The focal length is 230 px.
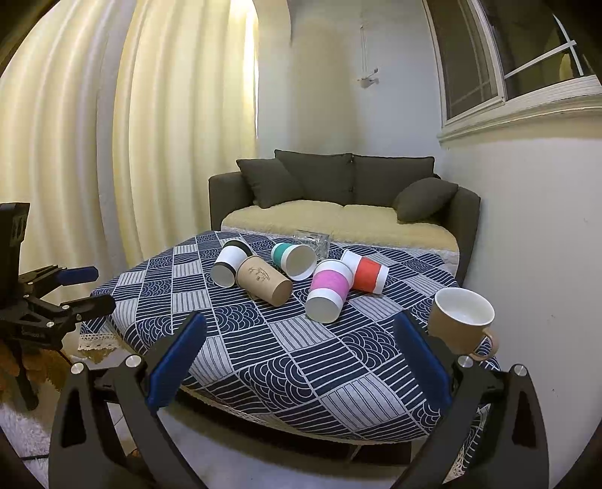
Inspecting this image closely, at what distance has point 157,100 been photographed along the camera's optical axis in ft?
2.683

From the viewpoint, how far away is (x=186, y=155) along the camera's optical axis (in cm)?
113.4

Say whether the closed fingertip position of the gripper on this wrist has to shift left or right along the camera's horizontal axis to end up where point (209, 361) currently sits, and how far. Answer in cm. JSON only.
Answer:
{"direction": "left", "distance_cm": 11.9}

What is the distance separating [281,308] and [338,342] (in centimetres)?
12.3

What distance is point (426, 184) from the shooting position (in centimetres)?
97.4

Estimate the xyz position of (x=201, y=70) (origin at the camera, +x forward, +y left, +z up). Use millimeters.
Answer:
(1014, 596, 1114)

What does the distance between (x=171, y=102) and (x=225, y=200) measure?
0.651 m

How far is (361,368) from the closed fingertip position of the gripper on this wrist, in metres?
0.184

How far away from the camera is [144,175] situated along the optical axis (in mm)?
897

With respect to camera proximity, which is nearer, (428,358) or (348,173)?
(428,358)

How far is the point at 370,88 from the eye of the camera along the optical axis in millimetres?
1268

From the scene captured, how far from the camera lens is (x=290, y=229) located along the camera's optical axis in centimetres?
103.8

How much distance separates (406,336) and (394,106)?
167.2cm

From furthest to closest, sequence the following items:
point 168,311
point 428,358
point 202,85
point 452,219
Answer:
point 202,85 > point 452,219 > point 168,311 > point 428,358

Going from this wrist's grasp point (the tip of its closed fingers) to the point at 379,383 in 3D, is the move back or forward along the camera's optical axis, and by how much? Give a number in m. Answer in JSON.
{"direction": "forward", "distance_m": 0.096}

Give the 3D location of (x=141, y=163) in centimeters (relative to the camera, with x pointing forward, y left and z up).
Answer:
(85.7, 74.5, 40.9)

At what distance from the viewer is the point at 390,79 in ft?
3.893

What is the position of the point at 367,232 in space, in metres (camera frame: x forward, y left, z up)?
(0.947, -0.293, 0.074)

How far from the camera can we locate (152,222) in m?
1.003

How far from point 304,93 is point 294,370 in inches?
69.36

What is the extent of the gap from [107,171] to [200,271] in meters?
0.636

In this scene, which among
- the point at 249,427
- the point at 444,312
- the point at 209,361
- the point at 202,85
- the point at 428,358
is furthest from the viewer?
the point at 202,85

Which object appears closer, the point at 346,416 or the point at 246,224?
the point at 346,416

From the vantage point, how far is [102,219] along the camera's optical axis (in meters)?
0.655

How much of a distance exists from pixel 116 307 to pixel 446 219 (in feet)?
4.110

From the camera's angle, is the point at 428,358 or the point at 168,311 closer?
the point at 428,358

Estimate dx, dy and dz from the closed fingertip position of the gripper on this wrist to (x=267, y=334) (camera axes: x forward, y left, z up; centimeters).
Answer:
(19.0, 4.6, -8.7)
